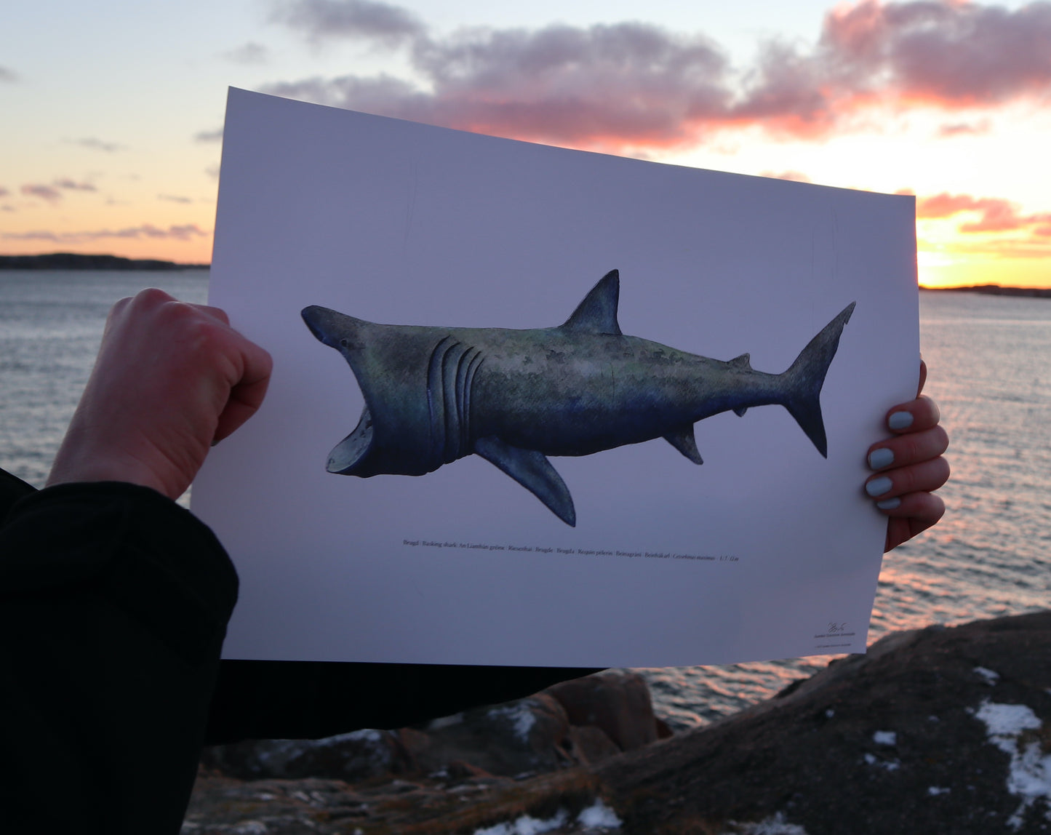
Q1. Confirm or deny: the white poster at <550, 400> is wider than 0.2 m. True or false?
A1. True

